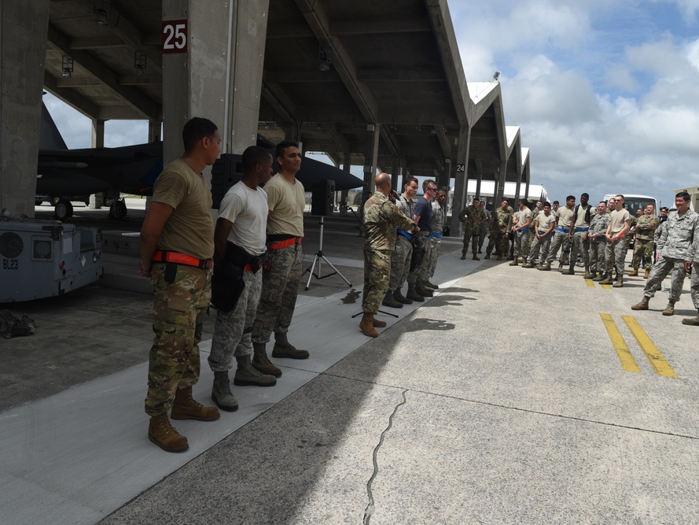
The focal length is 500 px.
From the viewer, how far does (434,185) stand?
763cm

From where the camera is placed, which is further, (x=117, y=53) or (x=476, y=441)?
(x=117, y=53)

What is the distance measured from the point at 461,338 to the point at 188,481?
4.04m

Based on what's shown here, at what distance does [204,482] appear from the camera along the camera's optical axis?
269 centimetres

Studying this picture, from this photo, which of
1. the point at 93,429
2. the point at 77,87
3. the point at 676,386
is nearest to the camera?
the point at 93,429

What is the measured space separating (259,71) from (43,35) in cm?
435

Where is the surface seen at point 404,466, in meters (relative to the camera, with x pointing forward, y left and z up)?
(2.99, -0.33, -1.22)

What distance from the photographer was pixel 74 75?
88.0 feet

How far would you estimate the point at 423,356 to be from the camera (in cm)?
522

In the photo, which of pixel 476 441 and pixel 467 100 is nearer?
pixel 476 441

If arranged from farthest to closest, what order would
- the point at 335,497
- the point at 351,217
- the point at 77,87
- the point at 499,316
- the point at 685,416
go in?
the point at 351,217 > the point at 77,87 > the point at 499,316 > the point at 685,416 > the point at 335,497

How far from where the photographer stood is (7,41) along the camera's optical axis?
8.45 metres

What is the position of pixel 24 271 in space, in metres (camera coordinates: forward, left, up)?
(5.93, 3.89, -0.11)

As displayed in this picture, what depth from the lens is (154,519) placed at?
235 centimetres

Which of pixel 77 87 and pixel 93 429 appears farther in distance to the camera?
pixel 77 87

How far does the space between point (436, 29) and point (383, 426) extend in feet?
52.1

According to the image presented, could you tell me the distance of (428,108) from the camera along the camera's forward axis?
2318 cm

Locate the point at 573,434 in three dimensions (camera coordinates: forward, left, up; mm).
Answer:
(3533, -1588, -1220)

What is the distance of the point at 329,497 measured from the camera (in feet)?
8.66

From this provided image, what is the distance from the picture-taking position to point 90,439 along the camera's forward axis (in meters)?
3.06

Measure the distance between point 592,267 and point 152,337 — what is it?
11094 mm

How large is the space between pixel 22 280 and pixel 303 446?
468 cm

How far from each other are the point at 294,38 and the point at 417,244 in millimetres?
14595
